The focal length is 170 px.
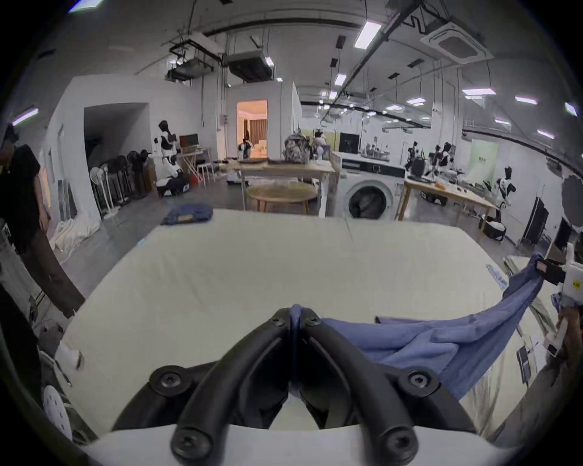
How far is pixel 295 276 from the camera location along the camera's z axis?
549 millimetres

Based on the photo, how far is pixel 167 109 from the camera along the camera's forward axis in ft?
10.390

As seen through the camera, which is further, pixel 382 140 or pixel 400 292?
pixel 382 140

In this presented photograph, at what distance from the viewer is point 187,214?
2.661 feet

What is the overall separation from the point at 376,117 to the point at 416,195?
4641 mm

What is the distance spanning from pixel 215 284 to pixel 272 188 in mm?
1470

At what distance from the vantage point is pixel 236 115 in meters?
5.063

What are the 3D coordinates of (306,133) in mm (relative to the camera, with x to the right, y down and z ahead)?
(647, -4306, 6599)

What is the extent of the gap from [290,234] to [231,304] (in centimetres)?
41.9

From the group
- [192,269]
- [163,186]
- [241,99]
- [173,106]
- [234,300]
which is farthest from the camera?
[241,99]

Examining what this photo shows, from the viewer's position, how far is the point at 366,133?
654.1 cm

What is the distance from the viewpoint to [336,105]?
6.156m

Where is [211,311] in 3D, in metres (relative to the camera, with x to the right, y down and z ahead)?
(-0.218, 0.211, 0.407)

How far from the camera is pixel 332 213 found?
1.521 meters

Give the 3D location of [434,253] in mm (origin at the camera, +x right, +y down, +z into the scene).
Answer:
(699, 98, 656)

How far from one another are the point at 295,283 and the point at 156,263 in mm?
530

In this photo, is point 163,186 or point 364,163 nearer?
point 364,163

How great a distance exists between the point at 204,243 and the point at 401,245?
885 millimetres

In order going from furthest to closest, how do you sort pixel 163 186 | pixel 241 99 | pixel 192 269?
pixel 241 99 > pixel 163 186 > pixel 192 269

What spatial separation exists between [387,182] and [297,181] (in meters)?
1.068

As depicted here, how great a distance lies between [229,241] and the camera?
2.282ft

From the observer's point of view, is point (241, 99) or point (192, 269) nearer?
point (192, 269)

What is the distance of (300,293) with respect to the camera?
48.8cm
